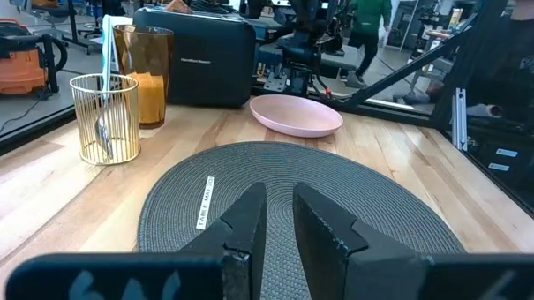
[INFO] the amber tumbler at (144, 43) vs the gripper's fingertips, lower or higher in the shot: Higher.
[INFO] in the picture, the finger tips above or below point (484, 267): Above.
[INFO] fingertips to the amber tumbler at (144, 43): 40 cm.
